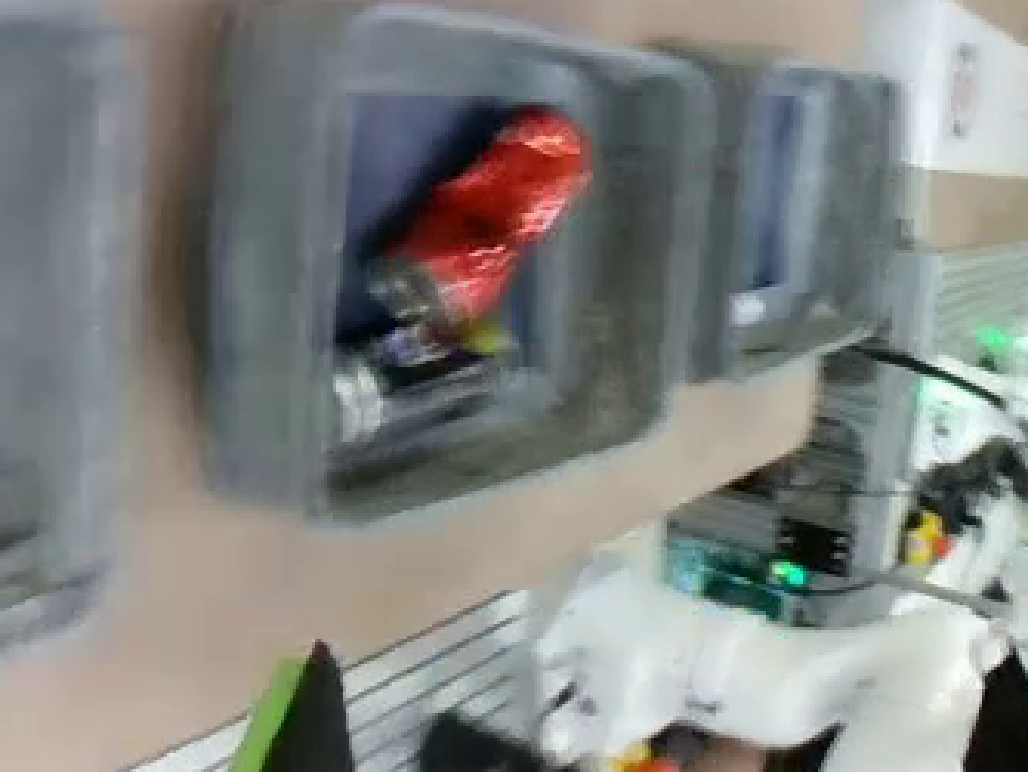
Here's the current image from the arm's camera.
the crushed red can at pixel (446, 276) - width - 5 centimeters
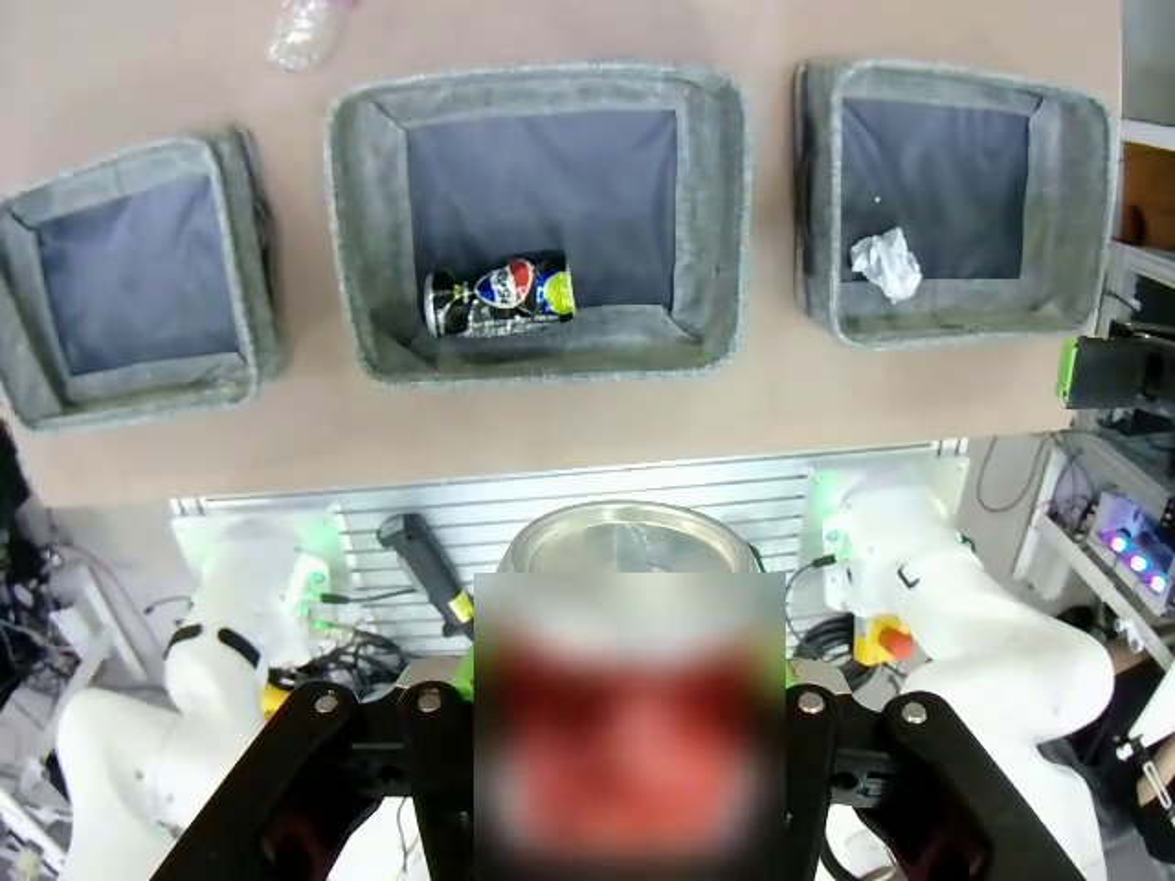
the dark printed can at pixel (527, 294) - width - 5 centimeters
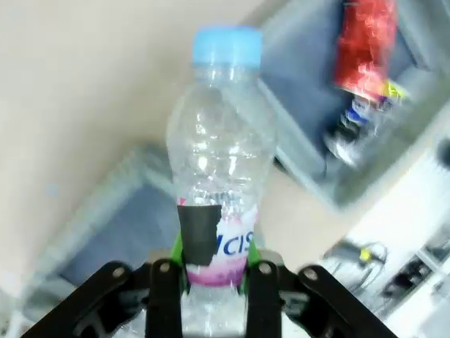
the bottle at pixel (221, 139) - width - 4 centimeters
